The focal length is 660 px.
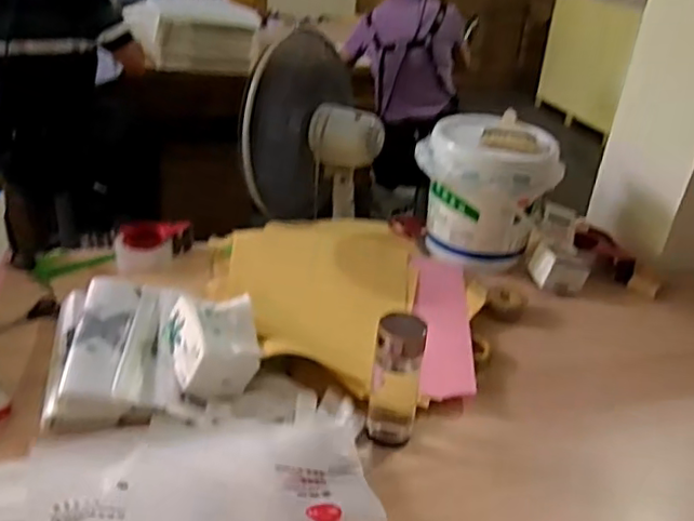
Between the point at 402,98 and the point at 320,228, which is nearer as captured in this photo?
the point at 320,228

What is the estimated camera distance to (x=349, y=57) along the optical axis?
7.932 ft

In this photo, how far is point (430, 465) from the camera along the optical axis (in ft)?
2.873

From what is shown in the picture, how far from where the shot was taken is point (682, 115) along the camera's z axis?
131.3 cm

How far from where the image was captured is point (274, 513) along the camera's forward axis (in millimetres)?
738

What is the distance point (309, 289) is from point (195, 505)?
1.681ft

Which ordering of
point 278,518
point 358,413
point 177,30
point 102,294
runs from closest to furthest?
point 278,518, point 358,413, point 102,294, point 177,30

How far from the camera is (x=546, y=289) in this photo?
126.5cm

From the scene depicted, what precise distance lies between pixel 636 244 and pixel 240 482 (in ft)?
3.486

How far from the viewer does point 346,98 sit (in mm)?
1508

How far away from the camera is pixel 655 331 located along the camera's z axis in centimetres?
122.5

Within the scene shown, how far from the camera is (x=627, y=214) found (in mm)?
1478

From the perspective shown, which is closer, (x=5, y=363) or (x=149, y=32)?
(x=5, y=363)

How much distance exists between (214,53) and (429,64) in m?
0.776

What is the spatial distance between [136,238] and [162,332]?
321 millimetres

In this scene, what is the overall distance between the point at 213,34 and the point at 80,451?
1.907 m

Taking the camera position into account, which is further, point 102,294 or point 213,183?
point 213,183

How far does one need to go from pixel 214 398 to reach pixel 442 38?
178.4cm

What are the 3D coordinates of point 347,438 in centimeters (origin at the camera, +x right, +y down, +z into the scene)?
(0.1, 23.2, 86.0)

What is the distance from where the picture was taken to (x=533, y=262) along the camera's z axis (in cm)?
130.5

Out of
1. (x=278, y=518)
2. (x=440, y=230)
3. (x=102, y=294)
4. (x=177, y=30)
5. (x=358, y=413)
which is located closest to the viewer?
(x=278, y=518)

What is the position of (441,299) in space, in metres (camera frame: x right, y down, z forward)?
(0.168, 0.070, 1.170)

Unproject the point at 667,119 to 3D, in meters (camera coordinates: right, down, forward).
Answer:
(0.660, -0.291, 1.355)
